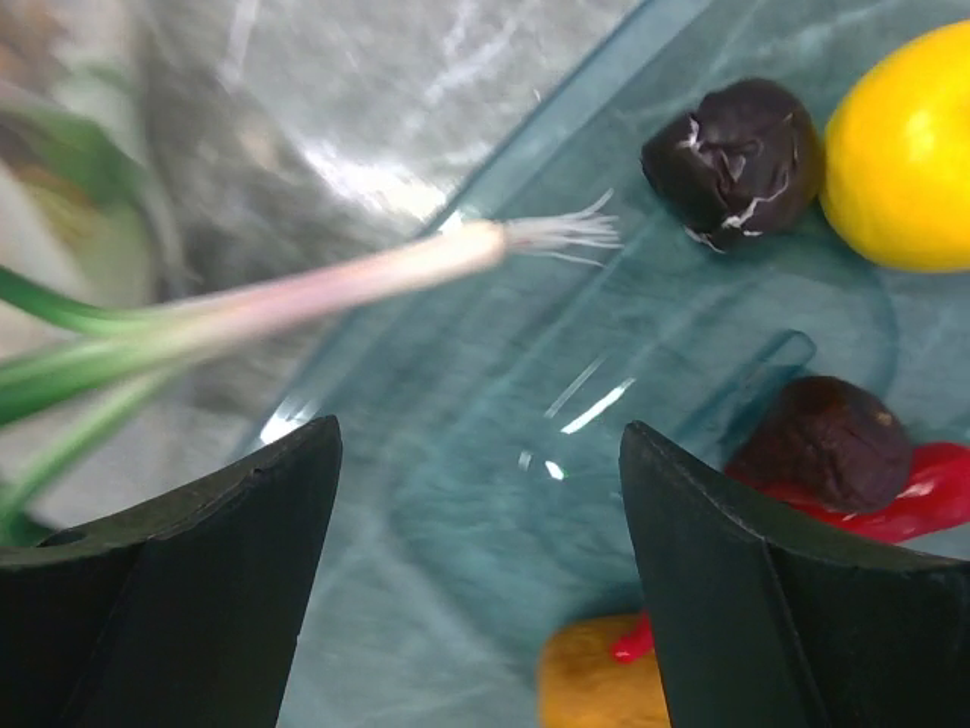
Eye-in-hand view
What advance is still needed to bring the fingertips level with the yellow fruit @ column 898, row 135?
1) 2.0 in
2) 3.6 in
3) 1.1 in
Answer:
2
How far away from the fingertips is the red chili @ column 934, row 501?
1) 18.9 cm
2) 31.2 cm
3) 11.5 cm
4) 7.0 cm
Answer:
1
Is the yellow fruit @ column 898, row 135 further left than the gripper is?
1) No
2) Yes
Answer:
1
